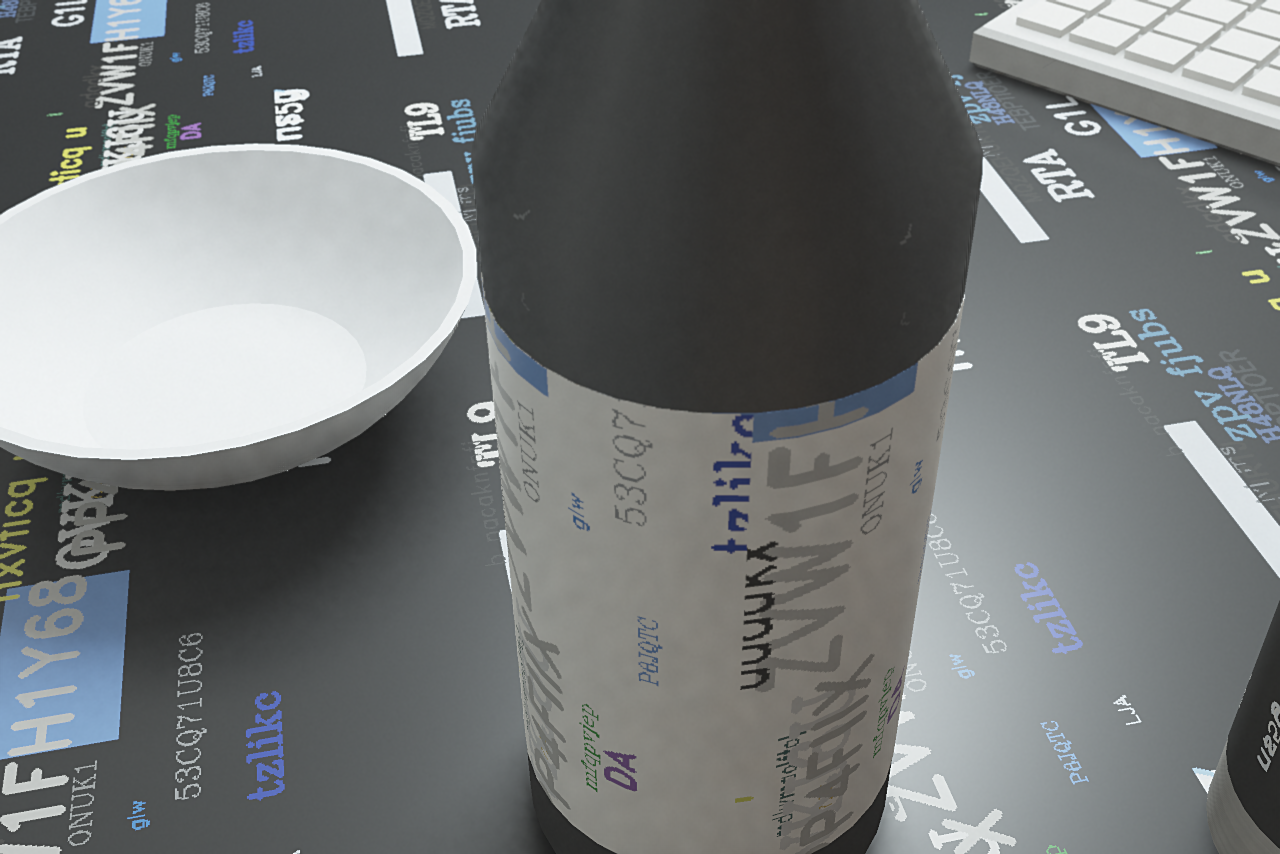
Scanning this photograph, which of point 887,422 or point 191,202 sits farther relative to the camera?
point 191,202

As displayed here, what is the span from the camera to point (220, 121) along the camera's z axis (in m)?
0.47

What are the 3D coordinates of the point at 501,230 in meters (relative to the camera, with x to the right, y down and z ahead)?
(-0.017, -0.024, 0.178)

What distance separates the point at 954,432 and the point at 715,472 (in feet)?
0.57

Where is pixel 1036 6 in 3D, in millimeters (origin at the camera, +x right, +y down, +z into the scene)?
(129, -137, 484)

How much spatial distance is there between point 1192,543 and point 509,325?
0.19m

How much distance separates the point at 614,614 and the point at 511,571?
29 mm

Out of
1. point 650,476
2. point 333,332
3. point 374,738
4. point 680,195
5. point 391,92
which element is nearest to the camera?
point 680,195

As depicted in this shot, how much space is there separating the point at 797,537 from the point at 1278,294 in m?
0.25

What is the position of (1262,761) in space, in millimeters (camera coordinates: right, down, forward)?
(100, 54, 238)

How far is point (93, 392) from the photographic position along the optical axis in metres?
0.35

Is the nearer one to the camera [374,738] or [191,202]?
[374,738]

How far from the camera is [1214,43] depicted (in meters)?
0.46

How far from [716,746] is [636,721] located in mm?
12

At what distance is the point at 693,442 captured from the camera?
18.0 centimetres

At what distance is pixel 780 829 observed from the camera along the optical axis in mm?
232

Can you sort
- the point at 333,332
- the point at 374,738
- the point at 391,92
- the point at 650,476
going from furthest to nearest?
the point at 391,92
the point at 333,332
the point at 374,738
the point at 650,476

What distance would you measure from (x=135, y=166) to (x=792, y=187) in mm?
261

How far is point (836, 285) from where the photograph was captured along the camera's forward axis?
0.549ft

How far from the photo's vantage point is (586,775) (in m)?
0.23

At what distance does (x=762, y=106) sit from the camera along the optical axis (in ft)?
0.53

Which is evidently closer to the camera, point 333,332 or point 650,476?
point 650,476

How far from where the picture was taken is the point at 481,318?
382 mm
